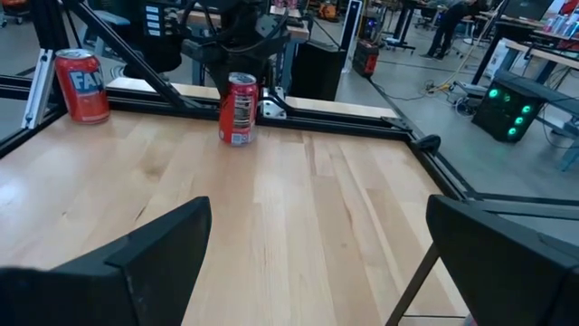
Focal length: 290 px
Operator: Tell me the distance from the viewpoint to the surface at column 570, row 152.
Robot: 8.9 ft
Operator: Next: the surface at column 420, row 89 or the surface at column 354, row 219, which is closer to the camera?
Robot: The surface at column 354, row 219
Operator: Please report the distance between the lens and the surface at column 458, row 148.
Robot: 8.8 ft
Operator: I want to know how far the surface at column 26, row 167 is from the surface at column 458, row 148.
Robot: 9.8 ft
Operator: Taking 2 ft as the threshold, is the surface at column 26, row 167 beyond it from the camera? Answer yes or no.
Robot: No
